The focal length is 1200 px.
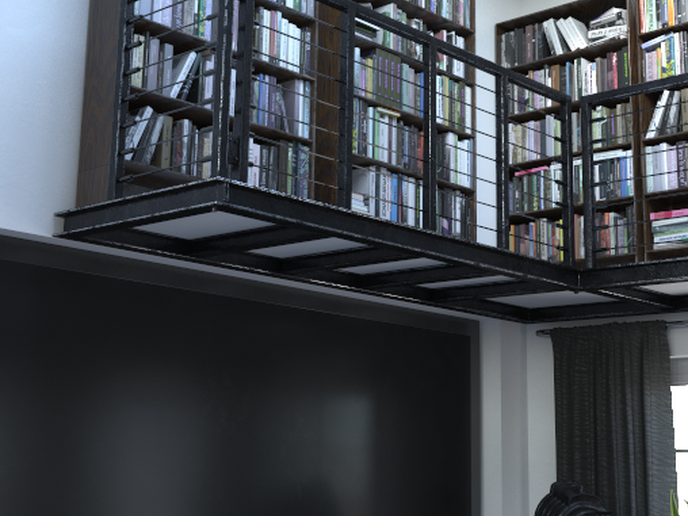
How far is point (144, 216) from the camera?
4.19m

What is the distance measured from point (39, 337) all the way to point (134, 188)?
71 cm

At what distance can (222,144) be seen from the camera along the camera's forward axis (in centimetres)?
401

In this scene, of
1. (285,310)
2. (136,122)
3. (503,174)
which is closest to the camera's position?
(136,122)

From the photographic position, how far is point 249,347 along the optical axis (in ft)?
17.8

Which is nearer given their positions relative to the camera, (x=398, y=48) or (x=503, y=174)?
(x=503, y=174)

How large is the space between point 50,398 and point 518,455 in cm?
296

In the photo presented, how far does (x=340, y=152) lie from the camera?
4.48 meters

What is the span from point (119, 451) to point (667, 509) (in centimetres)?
280

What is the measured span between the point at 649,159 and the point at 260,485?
2.58 m

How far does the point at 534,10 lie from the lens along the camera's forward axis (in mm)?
7131

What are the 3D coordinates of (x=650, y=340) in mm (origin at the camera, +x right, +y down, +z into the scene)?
(1563, 418, 6206)

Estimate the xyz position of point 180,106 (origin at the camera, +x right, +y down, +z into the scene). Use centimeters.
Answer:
(-66, -61, 478)

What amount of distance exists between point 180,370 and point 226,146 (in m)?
1.42

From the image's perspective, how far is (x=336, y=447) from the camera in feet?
19.0

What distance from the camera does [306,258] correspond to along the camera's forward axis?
5270 mm

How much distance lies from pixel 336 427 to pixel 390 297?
69cm

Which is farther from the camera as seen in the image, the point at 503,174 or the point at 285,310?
the point at 285,310

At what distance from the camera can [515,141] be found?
22.2 ft

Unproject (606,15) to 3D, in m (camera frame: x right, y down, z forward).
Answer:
(1.43, -1.32, 6.51)

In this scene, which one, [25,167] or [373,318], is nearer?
[25,167]

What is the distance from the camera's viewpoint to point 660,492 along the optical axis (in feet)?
19.9

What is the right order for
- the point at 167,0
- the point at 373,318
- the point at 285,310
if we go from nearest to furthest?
the point at 167,0
the point at 285,310
the point at 373,318
